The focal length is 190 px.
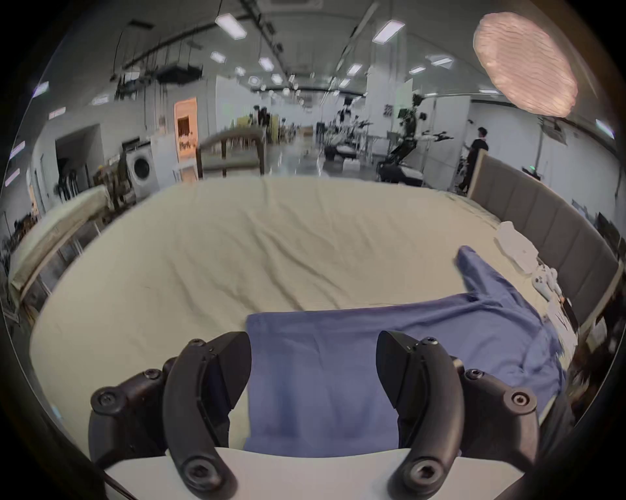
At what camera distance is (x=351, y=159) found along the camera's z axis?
321.0cm

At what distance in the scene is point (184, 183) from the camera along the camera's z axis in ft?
2.740

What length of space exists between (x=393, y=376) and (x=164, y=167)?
305.0 cm

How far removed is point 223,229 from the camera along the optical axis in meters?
0.445

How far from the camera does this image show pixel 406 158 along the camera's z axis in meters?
3.523

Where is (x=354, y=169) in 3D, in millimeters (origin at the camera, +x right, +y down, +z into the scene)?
(764, -1525, 3210)

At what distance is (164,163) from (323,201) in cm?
266.7

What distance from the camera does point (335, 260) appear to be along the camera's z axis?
37.0 centimetres

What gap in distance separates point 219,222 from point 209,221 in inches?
1.60

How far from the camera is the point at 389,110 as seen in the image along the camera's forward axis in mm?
4277

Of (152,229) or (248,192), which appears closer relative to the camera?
(152,229)

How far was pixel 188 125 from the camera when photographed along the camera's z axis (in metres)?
4.790

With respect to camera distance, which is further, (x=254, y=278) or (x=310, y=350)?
(x=254, y=278)

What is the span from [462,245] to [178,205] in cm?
98.5

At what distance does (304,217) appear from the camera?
0.512 m

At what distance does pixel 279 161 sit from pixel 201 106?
4751mm

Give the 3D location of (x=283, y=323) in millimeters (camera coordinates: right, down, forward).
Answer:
(-43, 104, 249)

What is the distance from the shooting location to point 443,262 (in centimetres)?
38.8

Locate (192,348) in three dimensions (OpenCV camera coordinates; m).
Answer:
(-0.059, 0.047, 0.069)

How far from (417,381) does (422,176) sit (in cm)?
299.3

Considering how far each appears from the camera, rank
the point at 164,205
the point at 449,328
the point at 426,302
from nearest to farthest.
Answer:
the point at 449,328
the point at 426,302
the point at 164,205

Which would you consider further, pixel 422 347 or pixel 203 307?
pixel 203 307

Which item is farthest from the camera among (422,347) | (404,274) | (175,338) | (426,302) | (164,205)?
(164,205)
